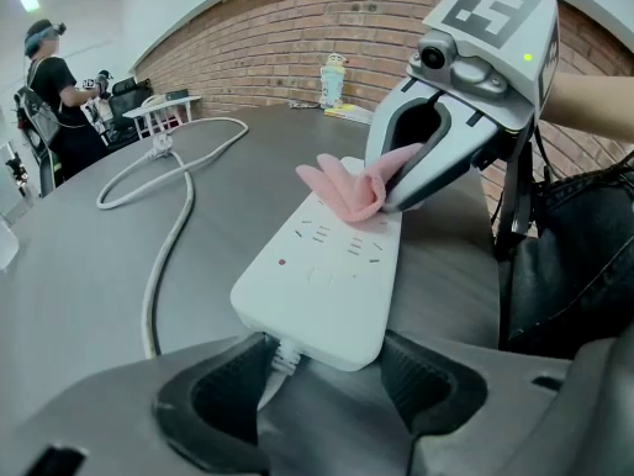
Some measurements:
For the power strip, the width is 86 millimeters.
The power strip sits 102 millimeters from the camera.
In camera coordinates, the pink cloth has a depth of 135 millimeters.
